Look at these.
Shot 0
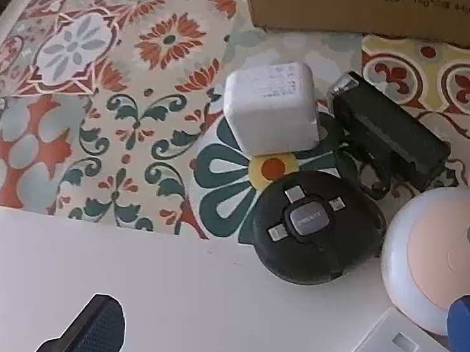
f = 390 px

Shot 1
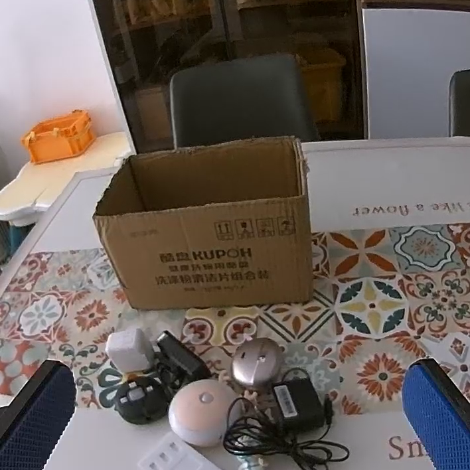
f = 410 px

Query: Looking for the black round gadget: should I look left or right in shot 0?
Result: right
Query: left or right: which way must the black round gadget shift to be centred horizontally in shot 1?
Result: right
